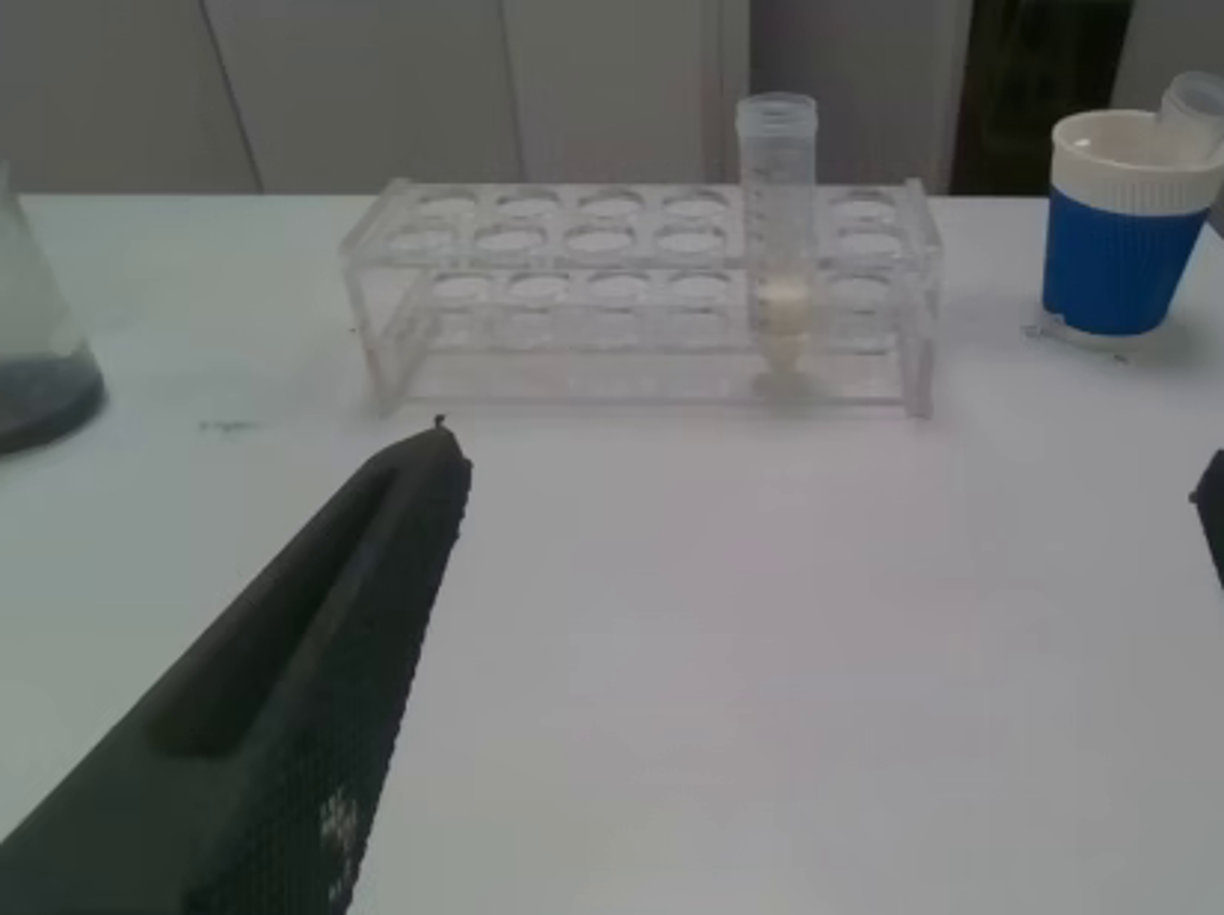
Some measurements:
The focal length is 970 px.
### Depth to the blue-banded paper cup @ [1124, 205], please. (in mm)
407 mm

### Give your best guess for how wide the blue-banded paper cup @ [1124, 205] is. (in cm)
6.3 cm

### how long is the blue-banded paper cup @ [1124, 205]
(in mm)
104 mm

